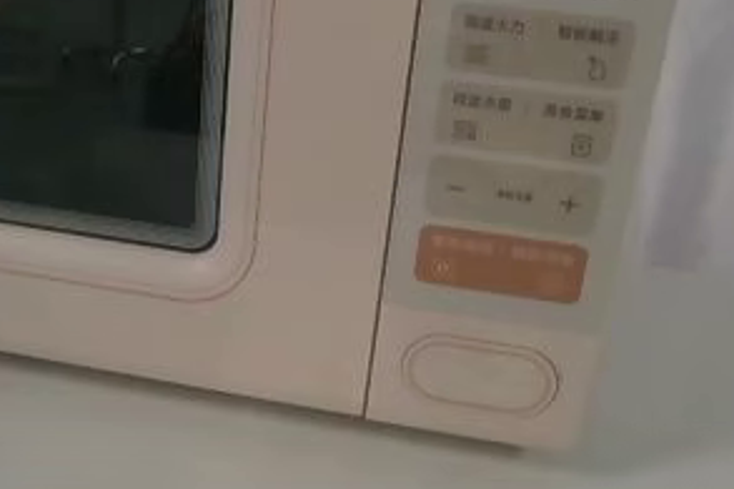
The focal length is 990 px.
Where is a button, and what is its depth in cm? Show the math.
Position in the image: (447, 369)
Edges: (404, 362), (557, 387)
Apparent size = √((557 - 404)² + (387 - 362)²) = 155 px
Real size ≈ 5.7 cm
Distance = focal length · real size / apparent size = 990 · 5.7 / 155 = 36.4 cm
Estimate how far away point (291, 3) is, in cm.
33.9
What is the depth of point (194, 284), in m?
0.385
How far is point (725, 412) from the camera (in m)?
0.439
